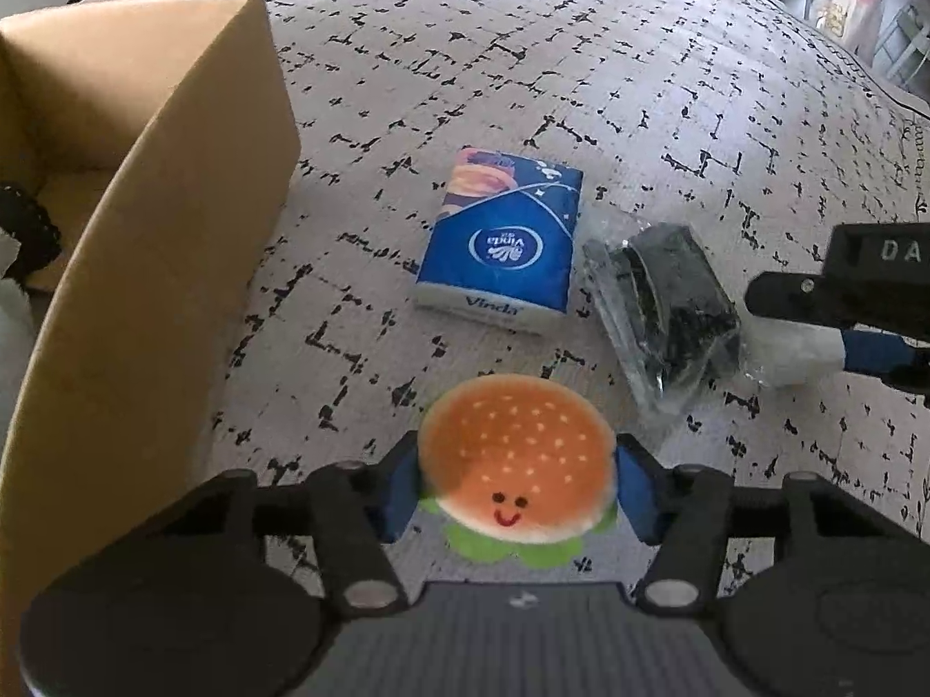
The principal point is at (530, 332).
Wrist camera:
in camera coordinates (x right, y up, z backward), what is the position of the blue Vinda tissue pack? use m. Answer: (-0.008, 0.019, -0.167)
